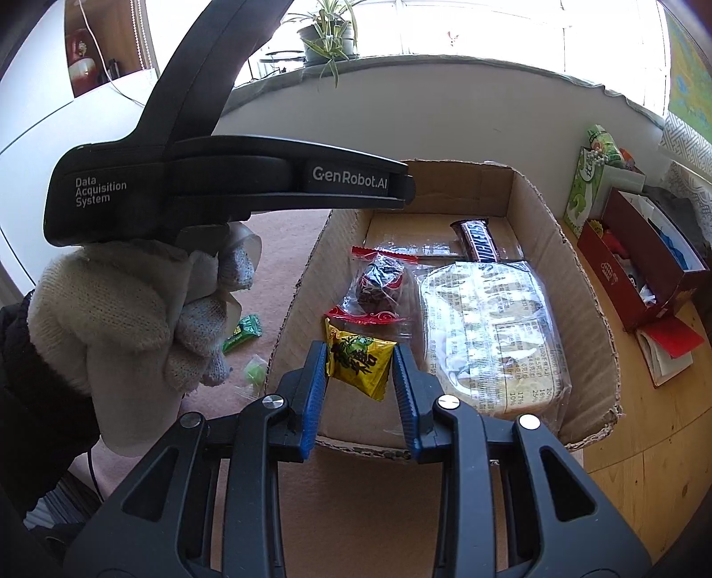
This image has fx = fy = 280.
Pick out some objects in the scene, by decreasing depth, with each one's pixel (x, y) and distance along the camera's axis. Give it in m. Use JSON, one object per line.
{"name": "snickers chocolate bar", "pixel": [475, 238], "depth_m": 0.217}
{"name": "green wrapped candy", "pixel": [249, 327], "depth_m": 0.217}
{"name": "red wrapped snack", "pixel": [383, 281], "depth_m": 0.190}
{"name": "green wrapped candy", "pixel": [255, 372], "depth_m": 0.178}
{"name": "cardboard box", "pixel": [351, 421], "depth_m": 0.154}
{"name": "packaged bread", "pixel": [492, 341], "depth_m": 0.129}

